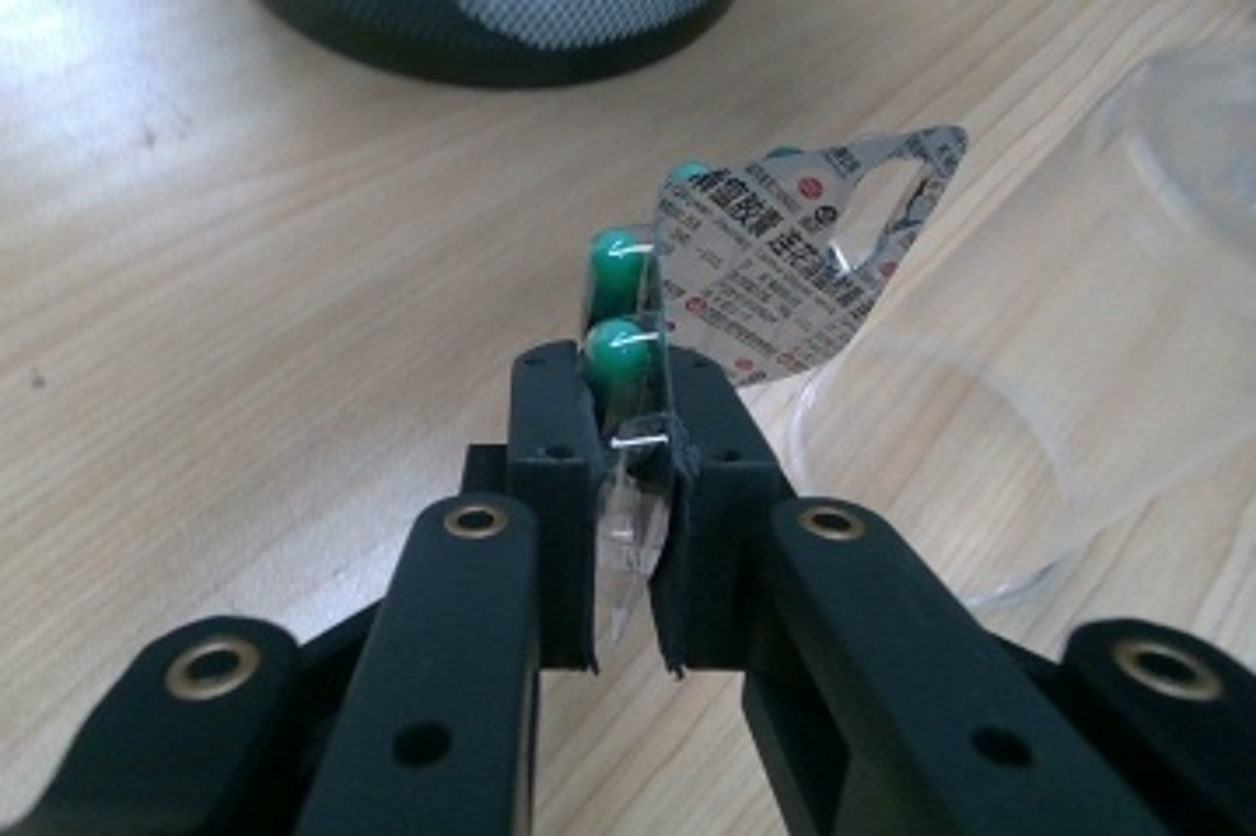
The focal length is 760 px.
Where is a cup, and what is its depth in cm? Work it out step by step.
Location: (1082, 358)
Endpoints: (992, 217), (1213, 452)
Apparent span = √((1213 - 992)² + (452 - 217)²) = 323 px
True span ≈ 4.9 cm
Distance = focal length × true span / apparent span = 760 × 4.9 / 323 = 11.5 cm
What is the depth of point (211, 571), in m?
0.156
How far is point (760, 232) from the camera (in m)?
0.110
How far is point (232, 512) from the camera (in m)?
0.162
